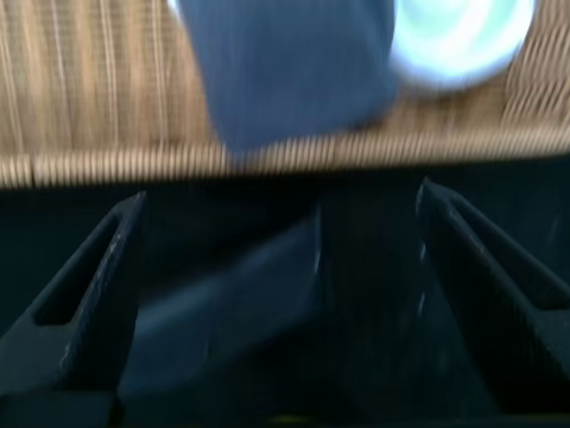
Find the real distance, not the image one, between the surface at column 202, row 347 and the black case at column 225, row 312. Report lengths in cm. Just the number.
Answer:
2.5
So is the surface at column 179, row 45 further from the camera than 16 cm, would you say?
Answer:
yes
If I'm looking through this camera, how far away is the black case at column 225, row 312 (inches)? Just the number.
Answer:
8.4
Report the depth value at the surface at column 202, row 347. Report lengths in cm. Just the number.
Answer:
21.5
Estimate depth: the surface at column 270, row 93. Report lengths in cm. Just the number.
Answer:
17.3
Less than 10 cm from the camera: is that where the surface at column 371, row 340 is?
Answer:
no
